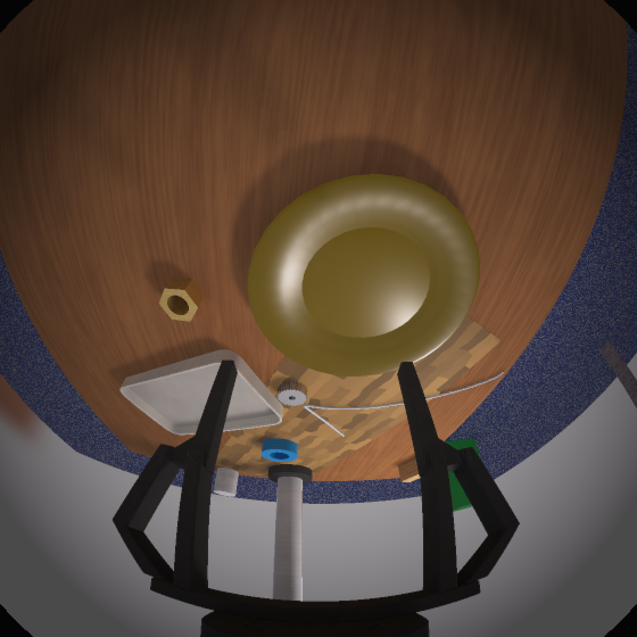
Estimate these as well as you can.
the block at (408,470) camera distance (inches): 17.8
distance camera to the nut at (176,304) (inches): 8.2
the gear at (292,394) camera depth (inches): 11.0
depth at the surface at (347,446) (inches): 15.8
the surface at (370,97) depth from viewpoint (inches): 4.7
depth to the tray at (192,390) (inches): 11.6
